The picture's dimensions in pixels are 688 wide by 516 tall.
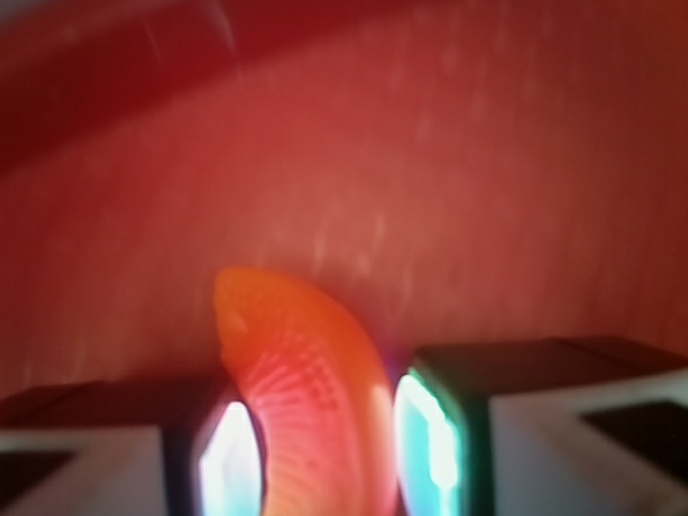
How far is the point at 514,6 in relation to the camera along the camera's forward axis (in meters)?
0.07

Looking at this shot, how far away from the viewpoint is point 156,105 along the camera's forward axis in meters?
0.07

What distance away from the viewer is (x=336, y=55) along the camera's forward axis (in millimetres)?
70

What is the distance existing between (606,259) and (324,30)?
0.222ft

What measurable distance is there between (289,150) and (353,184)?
0.043 ft

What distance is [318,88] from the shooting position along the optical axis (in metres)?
0.07

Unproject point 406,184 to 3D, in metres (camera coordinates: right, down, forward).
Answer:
(0.011, -0.013, 0.069)

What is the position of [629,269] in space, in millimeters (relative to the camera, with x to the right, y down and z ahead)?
(54, 2, 71)

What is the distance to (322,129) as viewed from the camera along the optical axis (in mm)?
69

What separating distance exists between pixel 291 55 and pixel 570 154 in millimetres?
55

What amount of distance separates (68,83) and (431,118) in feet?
0.22

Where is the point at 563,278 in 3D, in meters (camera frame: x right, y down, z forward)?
(0.040, 0.004, 0.070)

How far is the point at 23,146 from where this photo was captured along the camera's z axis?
0.06 meters

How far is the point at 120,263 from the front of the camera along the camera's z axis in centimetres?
6.4

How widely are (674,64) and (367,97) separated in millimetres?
68

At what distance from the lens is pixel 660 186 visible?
0.07 metres

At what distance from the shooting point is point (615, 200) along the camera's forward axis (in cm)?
7.2
